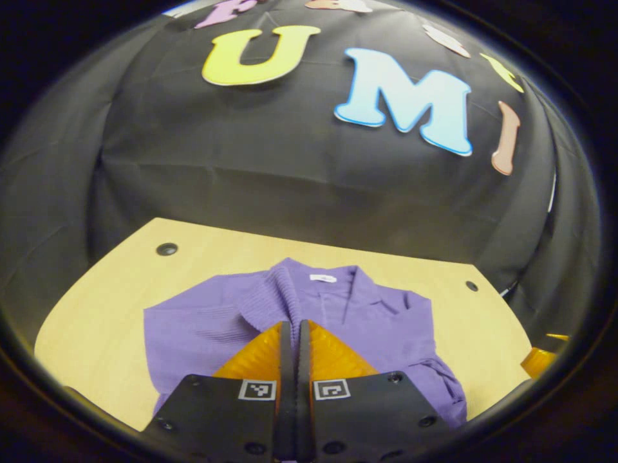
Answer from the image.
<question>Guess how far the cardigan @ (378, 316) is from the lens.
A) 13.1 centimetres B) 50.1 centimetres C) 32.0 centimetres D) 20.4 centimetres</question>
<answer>C</answer>
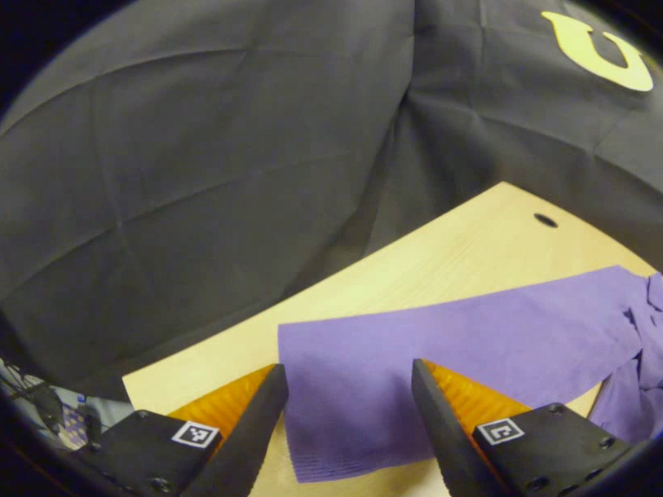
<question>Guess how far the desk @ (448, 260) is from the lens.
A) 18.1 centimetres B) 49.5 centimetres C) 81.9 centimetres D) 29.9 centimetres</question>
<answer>D</answer>
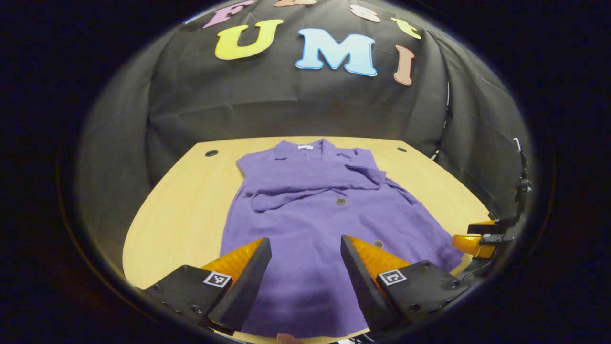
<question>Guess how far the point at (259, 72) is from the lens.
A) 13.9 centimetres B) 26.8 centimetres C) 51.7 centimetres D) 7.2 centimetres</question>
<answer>C</answer>
